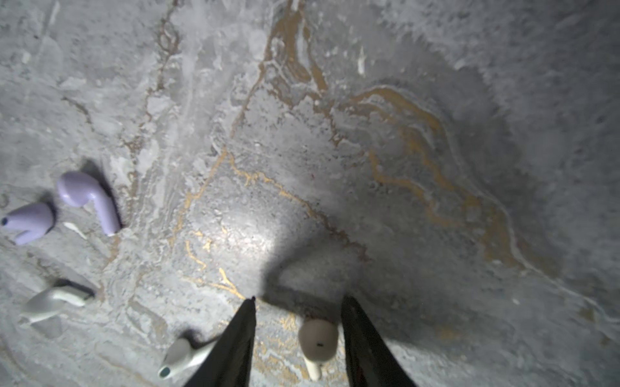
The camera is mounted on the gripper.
[request] How far ahead along the tool axis is the earbud at pixel (80, 188) from the TCP, in centimeters? Answer in JSON.
[reply] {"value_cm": 2.7}
[request] Should the TCP slide left or right to align with the earbud at pixel (80, 188)? Answer in JSON.
[reply] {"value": "left"}
